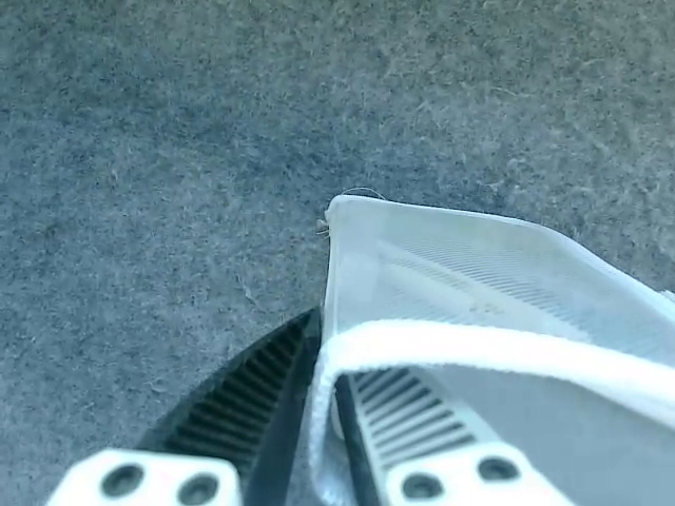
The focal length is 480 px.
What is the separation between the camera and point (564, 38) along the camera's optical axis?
28.9cm

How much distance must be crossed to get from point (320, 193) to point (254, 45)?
97mm

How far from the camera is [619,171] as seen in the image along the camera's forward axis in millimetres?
287

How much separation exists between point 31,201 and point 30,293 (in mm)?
55

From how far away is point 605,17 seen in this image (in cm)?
28.9

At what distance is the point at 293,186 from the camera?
286 millimetres

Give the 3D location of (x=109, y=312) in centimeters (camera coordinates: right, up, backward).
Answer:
(-13.7, -3.4, -28.6)

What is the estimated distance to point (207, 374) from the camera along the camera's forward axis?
285mm

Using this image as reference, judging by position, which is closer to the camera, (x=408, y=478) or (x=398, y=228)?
(x=408, y=478)

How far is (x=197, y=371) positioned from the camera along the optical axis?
285mm

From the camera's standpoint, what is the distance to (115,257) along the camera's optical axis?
0.286 m

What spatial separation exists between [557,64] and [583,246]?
11.0cm

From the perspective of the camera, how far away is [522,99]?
0.943 ft

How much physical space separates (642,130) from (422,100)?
0.134 meters

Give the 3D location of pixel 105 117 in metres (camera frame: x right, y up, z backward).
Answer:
(-0.140, 0.083, -0.288)

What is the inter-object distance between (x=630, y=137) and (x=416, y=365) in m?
0.260

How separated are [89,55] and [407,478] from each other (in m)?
0.310

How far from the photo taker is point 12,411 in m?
0.285

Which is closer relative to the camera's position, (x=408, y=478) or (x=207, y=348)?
(x=408, y=478)

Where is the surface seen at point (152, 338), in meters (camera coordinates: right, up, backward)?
(-0.111, -0.050, -0.286)
